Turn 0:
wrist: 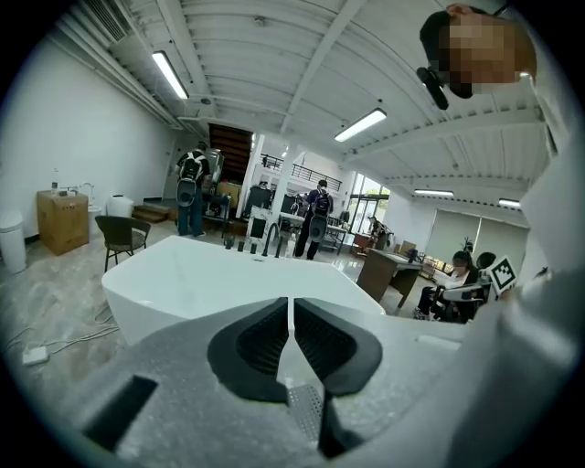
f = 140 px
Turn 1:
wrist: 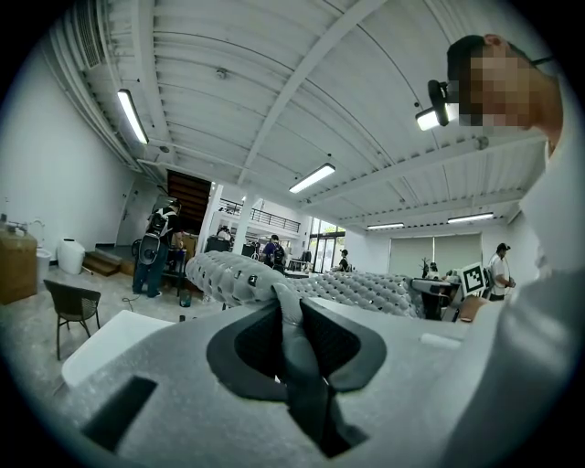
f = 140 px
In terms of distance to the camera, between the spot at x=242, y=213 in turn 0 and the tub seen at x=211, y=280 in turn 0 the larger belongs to the spot at x=242, y=213 in turn 0.
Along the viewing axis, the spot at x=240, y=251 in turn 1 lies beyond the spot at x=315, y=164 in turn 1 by 0.77 meters.
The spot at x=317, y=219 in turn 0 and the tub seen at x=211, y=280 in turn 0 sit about 2.05 meters from each other.
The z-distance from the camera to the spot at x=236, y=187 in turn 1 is 3.26 meters.
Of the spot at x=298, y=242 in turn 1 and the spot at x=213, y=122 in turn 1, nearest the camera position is the spot at x=213, y=122 in turn 1.
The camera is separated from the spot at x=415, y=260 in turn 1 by 4.05 meters.
